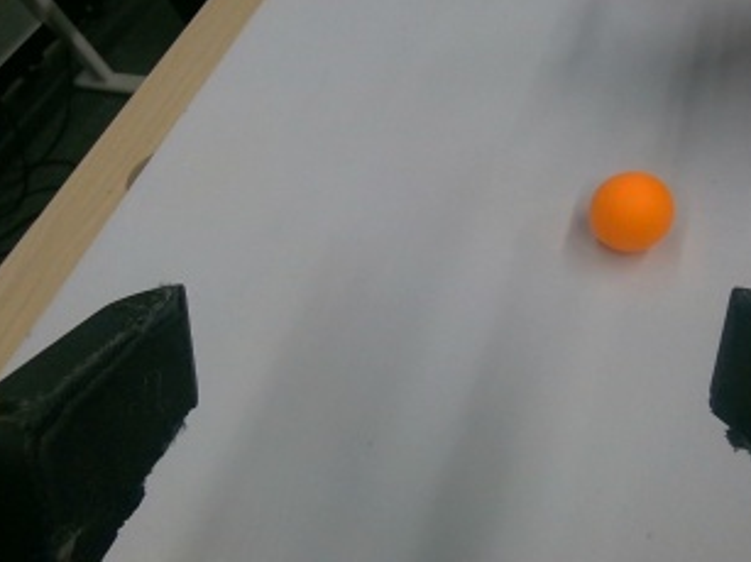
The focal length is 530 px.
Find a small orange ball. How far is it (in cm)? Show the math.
Position in the image: (632, 204)
Edge pixels: (631, 172), (631, 250)
Apparent size = 250 - 172 = 78 px
Actual size ≈ 3.8 cm
Depth = focal length · actual size / apparent size = 530 · 3.8 / 78 = 25.8 cm
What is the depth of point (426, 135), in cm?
35.6
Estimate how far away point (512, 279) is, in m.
0.291
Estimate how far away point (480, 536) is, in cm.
23.2
